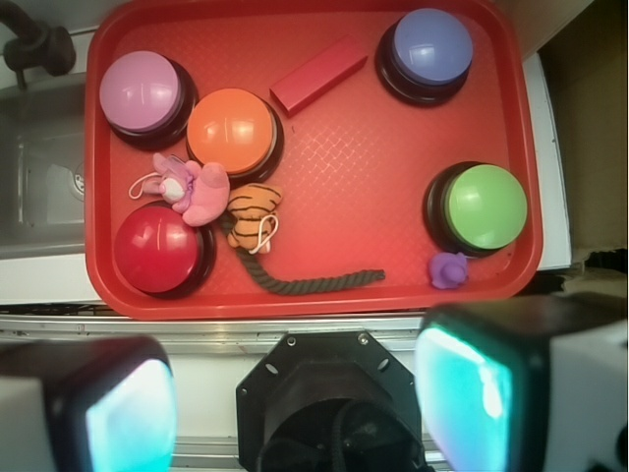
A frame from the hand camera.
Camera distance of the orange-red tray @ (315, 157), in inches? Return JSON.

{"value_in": 12.1}

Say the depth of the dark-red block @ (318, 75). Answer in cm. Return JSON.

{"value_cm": 29.9}

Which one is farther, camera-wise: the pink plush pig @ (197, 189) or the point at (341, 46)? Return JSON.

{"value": "point at (341, 46)"}

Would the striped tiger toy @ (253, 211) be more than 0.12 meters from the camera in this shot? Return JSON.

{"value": true}

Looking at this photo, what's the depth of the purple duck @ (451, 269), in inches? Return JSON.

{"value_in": 11.2}

